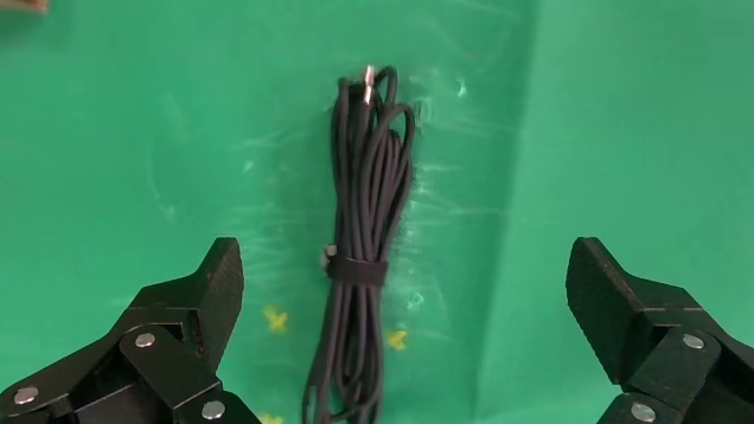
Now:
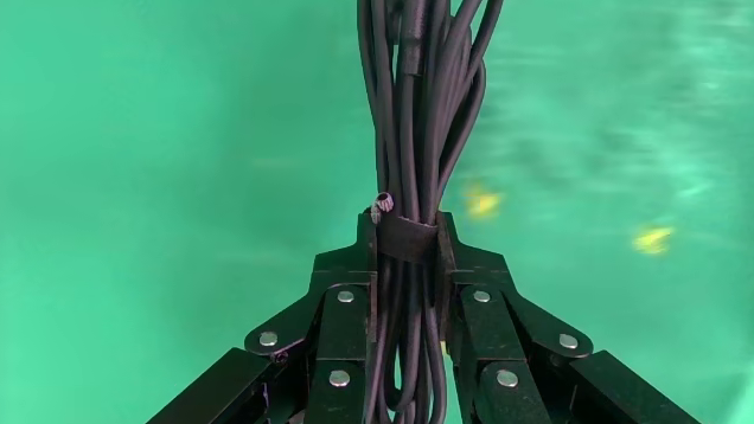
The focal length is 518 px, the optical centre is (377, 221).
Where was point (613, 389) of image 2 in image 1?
on the gripper
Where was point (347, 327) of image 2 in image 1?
on the gripper
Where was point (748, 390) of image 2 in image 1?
out of view
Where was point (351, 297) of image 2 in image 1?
on the gripper
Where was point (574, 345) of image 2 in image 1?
on the gripper
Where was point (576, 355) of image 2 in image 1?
on the gripper
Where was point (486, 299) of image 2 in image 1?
on the gripper
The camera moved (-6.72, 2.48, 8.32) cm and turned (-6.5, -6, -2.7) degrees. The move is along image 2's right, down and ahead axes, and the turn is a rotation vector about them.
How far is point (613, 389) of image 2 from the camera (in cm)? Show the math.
Same point in image 1: it moves with the camera, so can't triangulate
Depth ≈ 9.4 cm
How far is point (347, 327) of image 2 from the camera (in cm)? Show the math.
Same point in image 1: it moves with the camera, so can't triangulate
Depth ≈ 10.9 cm
